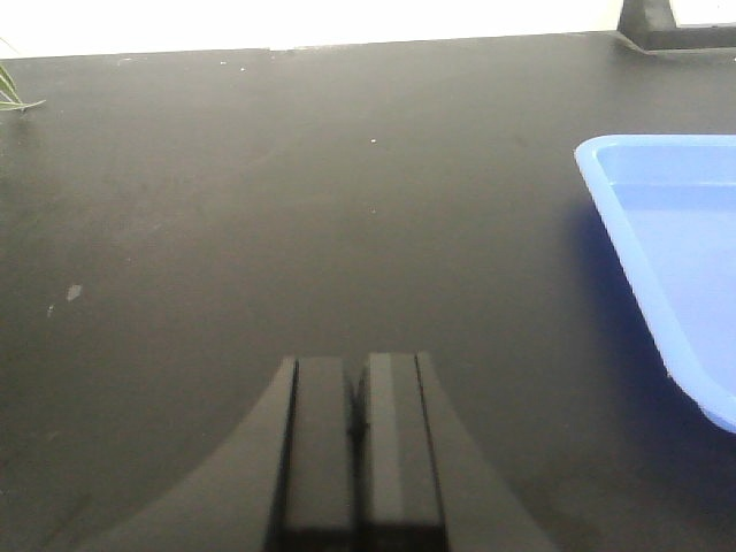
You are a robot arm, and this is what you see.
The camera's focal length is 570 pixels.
[request] Point x=641, y=116 is how far from the camera (inches)? Roughly is fine. Just the number.
[reply] 20
[request] how far is it point x=323, y=206 to point x=400, y=500
Give it in inches. Roughly is fine. Just the number.
[reply] 14
[request] Need depth of point x=539, y=41 from the camera. Give it in inches. Roughly is fine. Just the number.
[reply] 28
